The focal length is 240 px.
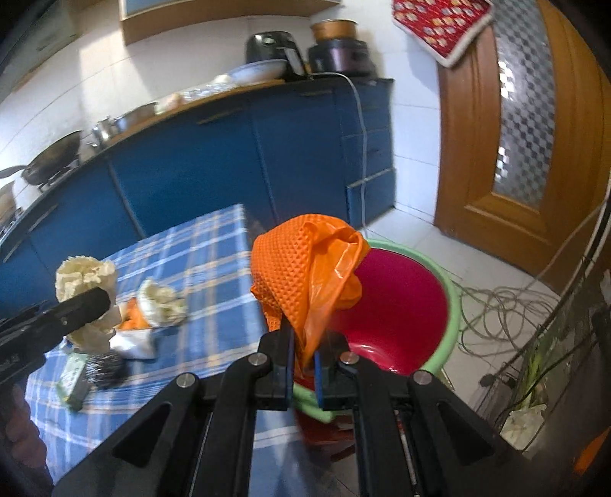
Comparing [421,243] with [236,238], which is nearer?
[236,238]

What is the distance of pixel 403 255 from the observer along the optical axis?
0.312m

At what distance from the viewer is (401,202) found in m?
1.294

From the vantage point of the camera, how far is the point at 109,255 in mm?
552

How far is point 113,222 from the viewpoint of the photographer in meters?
0.529

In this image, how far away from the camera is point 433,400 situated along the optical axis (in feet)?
0.171

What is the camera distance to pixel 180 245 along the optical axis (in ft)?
1.258

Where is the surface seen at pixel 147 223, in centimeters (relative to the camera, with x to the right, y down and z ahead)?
(-47.8, -9.3, 60.2)

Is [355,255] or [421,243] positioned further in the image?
[421,243]

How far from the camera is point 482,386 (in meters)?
0.494

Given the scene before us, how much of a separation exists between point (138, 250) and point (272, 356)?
0.475m

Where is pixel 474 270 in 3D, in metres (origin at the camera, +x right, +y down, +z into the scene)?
(0.788, 0.079, 0.866)

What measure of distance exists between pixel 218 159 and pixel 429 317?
27.35 inches

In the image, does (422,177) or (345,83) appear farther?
(422,177)

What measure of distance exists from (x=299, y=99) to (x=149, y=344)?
33.29 inches

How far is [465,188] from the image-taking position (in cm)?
85.2

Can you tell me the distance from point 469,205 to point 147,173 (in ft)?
4.156
